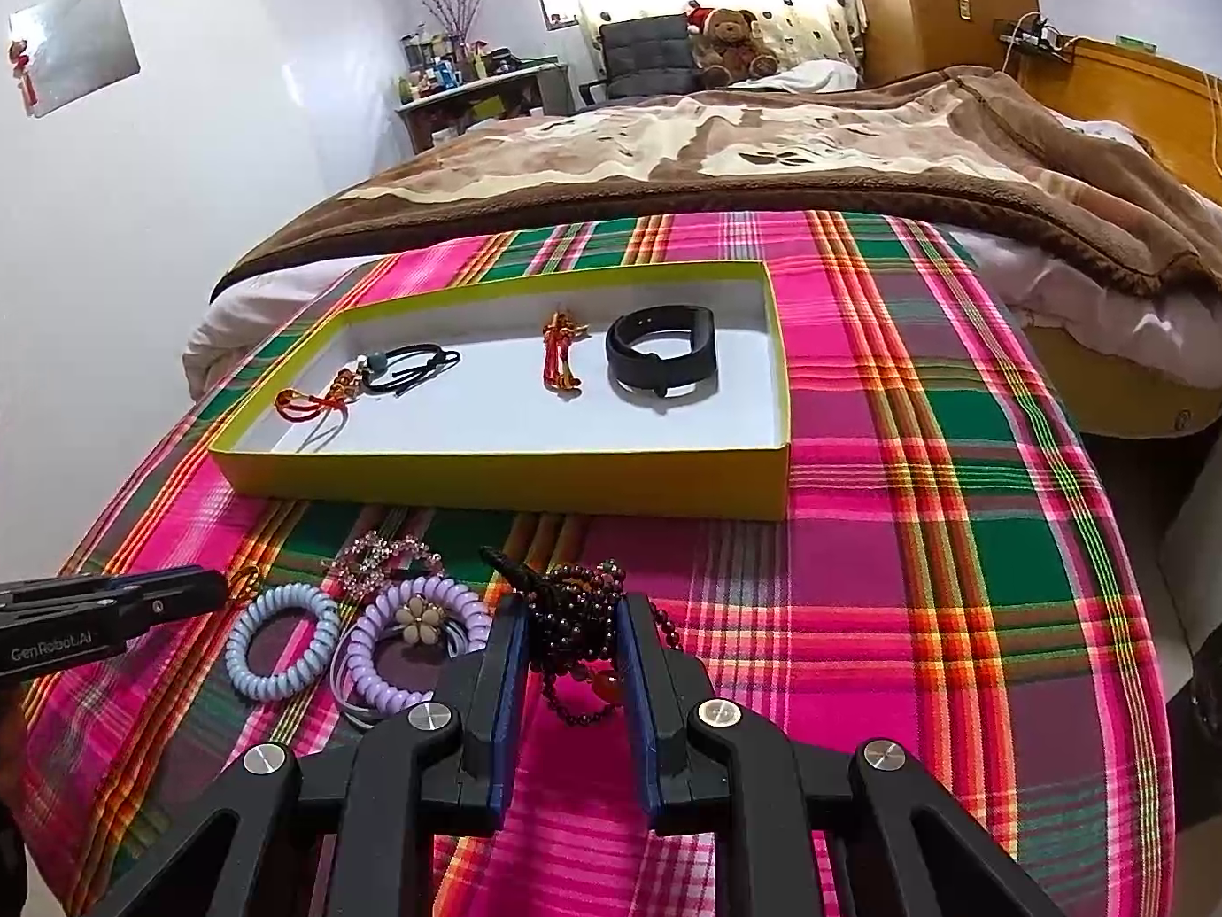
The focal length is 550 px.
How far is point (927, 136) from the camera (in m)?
0.865
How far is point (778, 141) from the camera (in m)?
0.886
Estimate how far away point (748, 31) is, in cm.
173.6
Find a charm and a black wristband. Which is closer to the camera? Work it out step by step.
Charm: at (559, 333), depth ≈ 29.2 cm
Black wristband: at (638, 369), depth ≈ 23.8 cm
Comparison: 23.8 < 29.2
Closer to the camera: black wristband
